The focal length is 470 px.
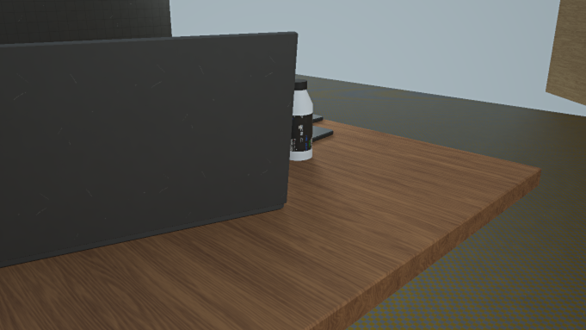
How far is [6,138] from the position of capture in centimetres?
41.0

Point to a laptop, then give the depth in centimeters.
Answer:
[105, 138], 45.0 centimeters

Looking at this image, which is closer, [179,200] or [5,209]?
[5,209]

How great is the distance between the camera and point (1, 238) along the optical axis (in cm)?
44.7

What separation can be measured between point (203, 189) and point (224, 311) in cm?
16.2

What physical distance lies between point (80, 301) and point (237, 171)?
20.8cm

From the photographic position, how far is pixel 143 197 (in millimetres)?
497

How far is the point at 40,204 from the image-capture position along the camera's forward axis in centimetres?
45.0

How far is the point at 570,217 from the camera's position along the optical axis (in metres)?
2.486

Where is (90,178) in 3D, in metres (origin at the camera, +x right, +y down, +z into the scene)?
(-0.200, 0.014, 0.461)

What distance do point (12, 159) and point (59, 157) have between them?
39 millimetres

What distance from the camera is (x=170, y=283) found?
439mm

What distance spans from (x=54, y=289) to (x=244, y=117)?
0.809ft

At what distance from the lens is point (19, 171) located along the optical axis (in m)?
0.428

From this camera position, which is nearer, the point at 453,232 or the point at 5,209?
the point at 5,209

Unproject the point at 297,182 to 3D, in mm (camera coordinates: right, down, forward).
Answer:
(5, 24, 677)

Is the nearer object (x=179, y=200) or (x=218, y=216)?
(x=179, y=200)

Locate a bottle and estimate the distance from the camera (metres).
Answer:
[301,123], 0.744 metres

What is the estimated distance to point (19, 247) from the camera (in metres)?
0.459
